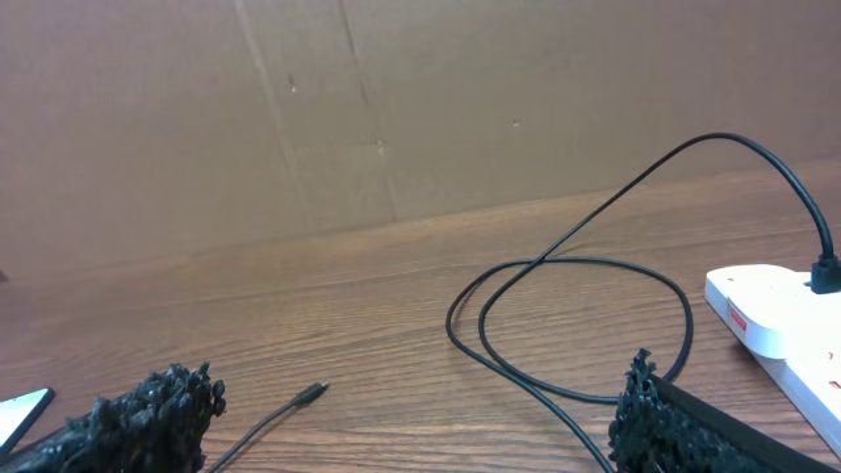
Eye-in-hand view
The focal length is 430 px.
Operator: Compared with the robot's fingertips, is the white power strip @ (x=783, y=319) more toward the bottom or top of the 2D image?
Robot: The white power strip @ (x=783, y=319) is closer to the top edge than the robot's fingertips.
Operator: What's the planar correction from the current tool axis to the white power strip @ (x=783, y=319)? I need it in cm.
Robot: Move 22.1 centimetres right and 8.1 centimetres down.
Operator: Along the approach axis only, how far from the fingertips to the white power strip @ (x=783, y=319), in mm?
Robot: 141 millimetres more.
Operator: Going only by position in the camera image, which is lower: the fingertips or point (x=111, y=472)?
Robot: Point (x=111, y=472) is lower in the camera image.
